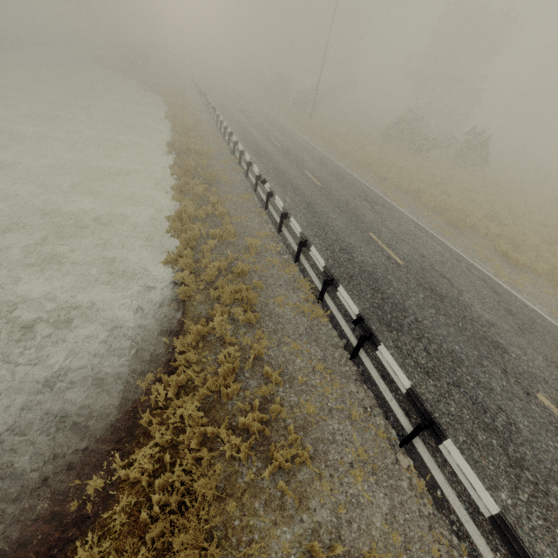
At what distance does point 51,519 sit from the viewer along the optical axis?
4.12 meters

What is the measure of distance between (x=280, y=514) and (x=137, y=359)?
424cm

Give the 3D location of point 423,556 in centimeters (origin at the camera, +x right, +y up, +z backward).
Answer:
(219, -421, -423)

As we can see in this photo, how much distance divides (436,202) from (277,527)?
16.6 m

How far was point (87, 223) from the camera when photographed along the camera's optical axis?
1079cm

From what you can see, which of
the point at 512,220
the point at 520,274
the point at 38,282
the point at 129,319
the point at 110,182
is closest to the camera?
the point at 129,319

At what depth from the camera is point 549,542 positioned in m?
4.42

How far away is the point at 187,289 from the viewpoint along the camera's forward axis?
7.84m

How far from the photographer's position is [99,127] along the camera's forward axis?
20.7 metres

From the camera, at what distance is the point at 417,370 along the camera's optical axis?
6.67 m

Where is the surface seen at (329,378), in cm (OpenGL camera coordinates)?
(115, -228, -638)

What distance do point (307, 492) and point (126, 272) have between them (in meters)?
7.72

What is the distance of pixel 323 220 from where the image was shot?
480 inches

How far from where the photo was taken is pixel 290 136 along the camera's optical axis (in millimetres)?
24234

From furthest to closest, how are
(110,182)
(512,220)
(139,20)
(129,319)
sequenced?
(139,20), (512,220), (110,182), (129,319)

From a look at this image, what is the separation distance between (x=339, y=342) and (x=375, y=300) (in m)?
2.08

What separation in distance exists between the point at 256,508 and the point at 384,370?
153 inches

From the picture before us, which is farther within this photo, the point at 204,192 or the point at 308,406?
the point at 204,192

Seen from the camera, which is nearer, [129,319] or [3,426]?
[3,426]

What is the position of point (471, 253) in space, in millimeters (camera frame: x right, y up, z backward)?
(8570, 1147, -12438)

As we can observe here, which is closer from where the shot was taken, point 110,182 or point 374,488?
point 374,488
